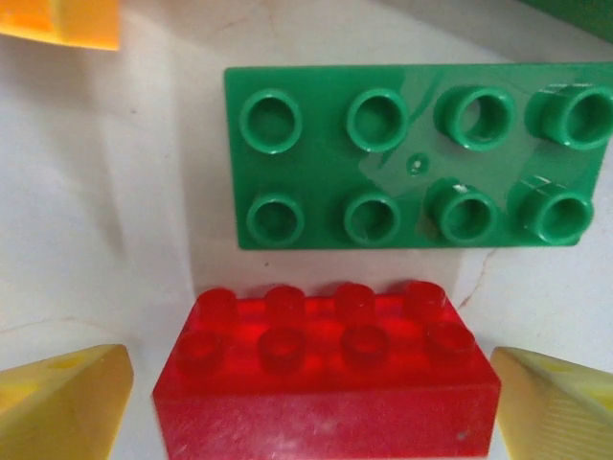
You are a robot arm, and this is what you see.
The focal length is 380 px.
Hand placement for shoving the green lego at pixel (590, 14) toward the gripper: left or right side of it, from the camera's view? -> right
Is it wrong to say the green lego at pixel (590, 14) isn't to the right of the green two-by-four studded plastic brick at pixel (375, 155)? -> yes
